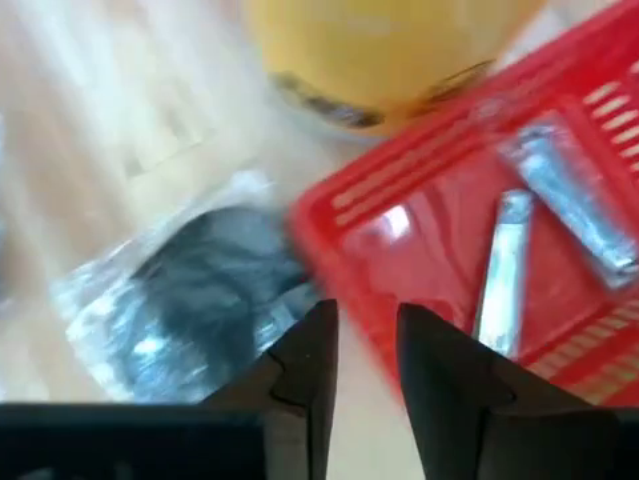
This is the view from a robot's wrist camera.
**Camera-to-red basket at column 541, row 159 range?**
Approximately 18.7 cm.

**When you look at this photo, can you tell me which of the two, point column 21, row 239 or point column 457, row 126, is positioned farther away from the camera that took it?**
Point column 21, row 239.

**Distance between the red basket at column 541, row 159 and point column 522, row 440 please**
Approximately 16.7 cm.

**point column 4, row 40 or point column 522, row 440 nearer to camera**
Point column 522, row 440.

**What's the z-distance of point column 156, row 108 from the camera?**
Approximately 19.8 cm.

**What's the straight distance from point column 21, row 239 over to point column 457, row 126?**
Approximately 19.0 cm.

**i need the depth for point column 513, row 235**
Approximately 18.3 cm.

**What is the distance between the camera and point column 240, row 246?**
Approximately 18.1 cm.

